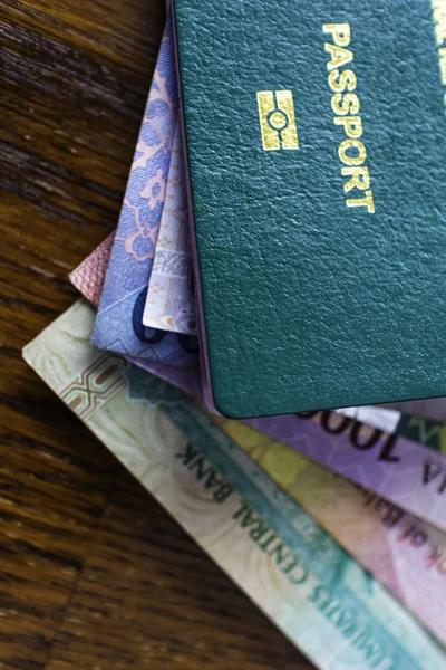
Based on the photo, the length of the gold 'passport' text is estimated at 1.1 in.
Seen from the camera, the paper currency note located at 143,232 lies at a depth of 6.3 in.
